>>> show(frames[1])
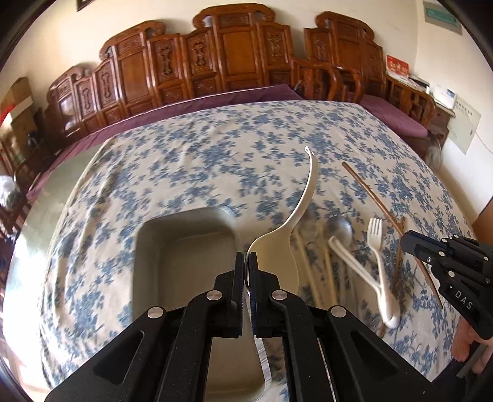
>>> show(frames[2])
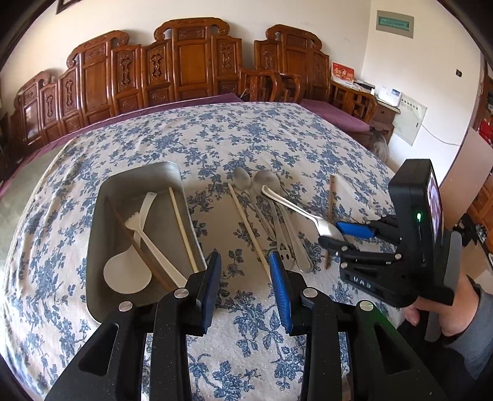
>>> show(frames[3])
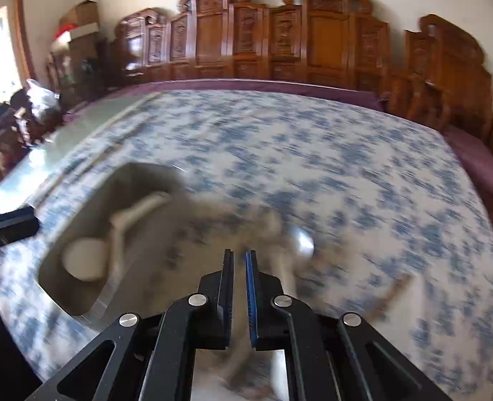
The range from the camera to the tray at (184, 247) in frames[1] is 10 in.
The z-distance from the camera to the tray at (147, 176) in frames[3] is 11 in.
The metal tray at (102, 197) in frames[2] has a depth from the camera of 8 in.
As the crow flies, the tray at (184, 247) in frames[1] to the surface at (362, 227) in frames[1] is 10 in.
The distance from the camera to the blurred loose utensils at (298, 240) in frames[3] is 9 in.
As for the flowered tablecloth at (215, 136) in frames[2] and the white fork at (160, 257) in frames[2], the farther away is the flowered tablecloth.
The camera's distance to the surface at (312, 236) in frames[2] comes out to 10 in.
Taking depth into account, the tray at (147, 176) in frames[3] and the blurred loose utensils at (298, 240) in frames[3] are 9 in apart.
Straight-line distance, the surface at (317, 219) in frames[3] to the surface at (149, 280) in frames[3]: 8 in.
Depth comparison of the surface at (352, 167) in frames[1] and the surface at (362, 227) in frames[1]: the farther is the surface at (352, 167) in frames[1].
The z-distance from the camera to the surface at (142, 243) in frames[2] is 8 in.
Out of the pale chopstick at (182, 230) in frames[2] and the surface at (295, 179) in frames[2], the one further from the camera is the surface at (295, 179) in frames[2].
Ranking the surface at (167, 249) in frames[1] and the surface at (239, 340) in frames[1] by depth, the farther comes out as the surface at (167, 249) in frames[1].
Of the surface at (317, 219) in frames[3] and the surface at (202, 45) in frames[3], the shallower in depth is the surface at (317, 219) in frames[3].
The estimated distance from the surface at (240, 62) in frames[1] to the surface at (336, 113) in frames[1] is 32 in.
